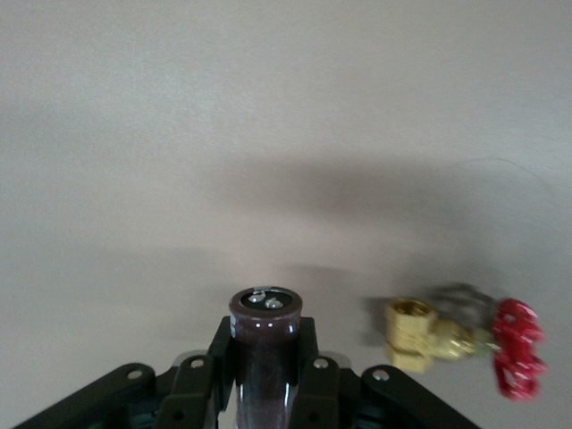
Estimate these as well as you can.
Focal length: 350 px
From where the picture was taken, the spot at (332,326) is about 8.5in away.
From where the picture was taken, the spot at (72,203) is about 8.2in away.
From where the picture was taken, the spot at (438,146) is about 7.5in away.
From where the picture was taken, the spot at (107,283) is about 8.6in away.
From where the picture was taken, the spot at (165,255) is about 8.4in away.
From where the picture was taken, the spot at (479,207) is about 7.8in away.
